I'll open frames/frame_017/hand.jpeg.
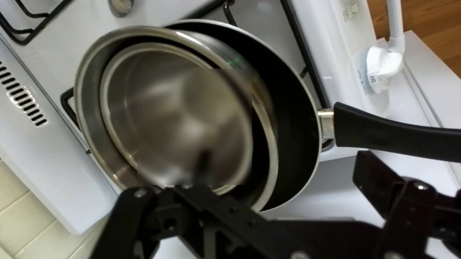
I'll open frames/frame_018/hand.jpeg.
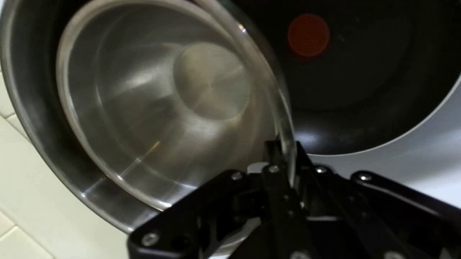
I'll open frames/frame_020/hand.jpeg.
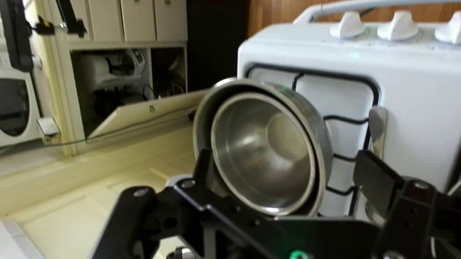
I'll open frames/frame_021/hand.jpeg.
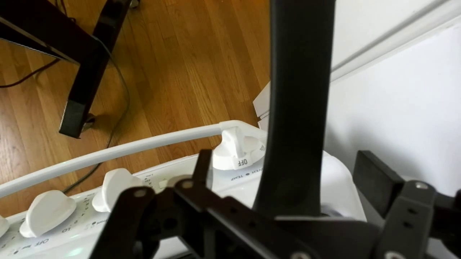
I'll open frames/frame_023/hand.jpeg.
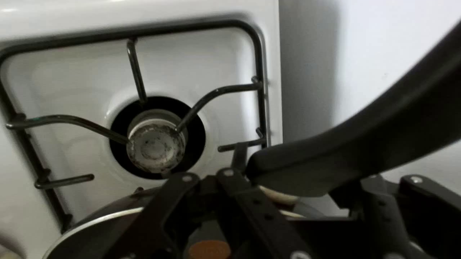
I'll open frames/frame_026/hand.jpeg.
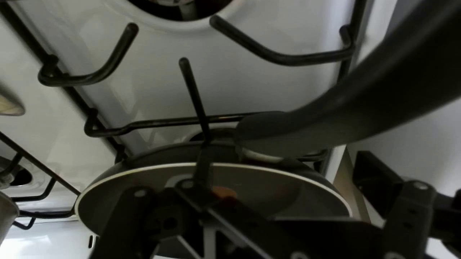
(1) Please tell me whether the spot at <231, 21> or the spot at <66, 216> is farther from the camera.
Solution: The spot at <66, 216>.
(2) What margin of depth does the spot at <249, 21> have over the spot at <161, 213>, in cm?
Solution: Approximately 7.6 centimeters.
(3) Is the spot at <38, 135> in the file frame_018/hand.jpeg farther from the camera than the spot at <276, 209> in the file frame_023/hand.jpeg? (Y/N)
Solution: Y.
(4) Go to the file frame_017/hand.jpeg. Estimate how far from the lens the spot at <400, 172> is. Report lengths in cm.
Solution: Approximately 40.5 centimeters.
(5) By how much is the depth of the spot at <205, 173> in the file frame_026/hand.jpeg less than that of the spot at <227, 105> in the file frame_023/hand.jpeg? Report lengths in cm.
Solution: 14.9 centimeters.
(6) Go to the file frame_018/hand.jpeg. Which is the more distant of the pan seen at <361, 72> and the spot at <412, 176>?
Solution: The spot at <412, 176>.
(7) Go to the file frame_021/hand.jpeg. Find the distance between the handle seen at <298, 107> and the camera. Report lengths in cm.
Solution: Approximately 13.6 centimeters.
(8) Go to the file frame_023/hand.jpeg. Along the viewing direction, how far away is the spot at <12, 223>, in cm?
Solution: Approximately 26.5 centimeters.
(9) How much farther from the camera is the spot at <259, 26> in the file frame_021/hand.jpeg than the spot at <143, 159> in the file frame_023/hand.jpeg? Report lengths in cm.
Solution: 96.8 centimeters.
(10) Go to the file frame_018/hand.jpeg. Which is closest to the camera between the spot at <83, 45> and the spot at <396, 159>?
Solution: The spot at <83, 45>.
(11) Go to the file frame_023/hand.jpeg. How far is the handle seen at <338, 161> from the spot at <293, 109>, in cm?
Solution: Approximately 26.8 centimeters.
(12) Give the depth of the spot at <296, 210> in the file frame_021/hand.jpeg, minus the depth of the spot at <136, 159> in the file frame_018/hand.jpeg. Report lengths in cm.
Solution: -9.7 centimeters.
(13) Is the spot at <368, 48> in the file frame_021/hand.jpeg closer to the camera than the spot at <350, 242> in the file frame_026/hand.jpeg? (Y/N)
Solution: N.
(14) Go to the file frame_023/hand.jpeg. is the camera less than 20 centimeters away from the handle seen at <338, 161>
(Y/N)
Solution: Y.
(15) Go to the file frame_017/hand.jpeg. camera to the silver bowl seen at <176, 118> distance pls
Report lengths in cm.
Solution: Approximately 32.9 centimeters.
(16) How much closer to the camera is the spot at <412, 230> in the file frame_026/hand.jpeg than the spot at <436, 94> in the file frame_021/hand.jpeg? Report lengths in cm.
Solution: 13.9 centimeters.
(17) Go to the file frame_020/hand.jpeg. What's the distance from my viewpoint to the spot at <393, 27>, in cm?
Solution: Approximately 36.1 centimeters.
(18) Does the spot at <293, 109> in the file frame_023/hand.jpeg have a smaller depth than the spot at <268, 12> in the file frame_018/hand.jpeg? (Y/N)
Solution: N.
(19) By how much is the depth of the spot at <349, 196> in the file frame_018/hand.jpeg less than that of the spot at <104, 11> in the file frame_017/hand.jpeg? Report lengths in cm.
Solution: 27.3 centimeters.
